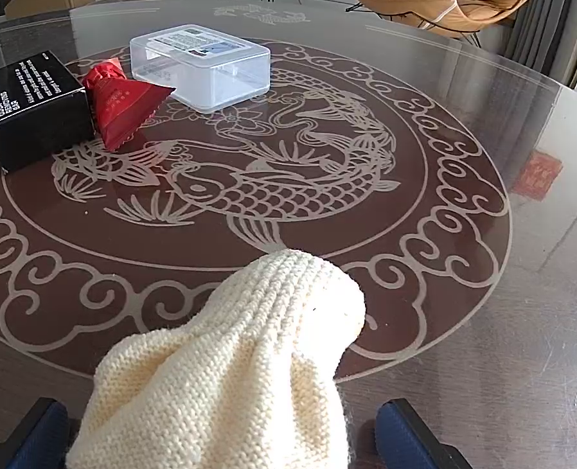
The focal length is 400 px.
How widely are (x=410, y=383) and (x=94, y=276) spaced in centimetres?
12.9

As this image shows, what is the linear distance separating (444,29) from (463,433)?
1876 mm

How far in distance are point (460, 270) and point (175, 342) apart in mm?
138

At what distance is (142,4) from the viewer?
0.469 metres

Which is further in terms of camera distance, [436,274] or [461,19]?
[461,19]

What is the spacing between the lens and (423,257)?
6.99 inches

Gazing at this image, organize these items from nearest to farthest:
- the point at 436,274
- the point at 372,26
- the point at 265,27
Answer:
1. the point at 436,274
2. the point at 265,27
3. the point at 372,26

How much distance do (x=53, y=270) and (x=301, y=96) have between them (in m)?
0.204

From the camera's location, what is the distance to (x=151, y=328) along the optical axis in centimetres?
13.3

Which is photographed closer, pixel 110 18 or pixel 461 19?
pixel 110 18

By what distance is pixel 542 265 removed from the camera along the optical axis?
191 mm

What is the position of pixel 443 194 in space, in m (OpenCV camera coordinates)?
(0.090, -0.025, 0.217)

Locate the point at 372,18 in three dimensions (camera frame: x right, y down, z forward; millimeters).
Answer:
(131, -312, 504)

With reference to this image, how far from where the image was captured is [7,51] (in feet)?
1.146

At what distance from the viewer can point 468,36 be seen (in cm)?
163.5

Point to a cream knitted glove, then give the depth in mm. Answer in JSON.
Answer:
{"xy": [216, 432], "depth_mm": 71}

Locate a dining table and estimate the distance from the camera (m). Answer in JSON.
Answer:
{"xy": [532, 303], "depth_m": 0.170}

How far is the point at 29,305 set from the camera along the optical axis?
0.429 ft

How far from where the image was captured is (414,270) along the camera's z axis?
0.560 feet
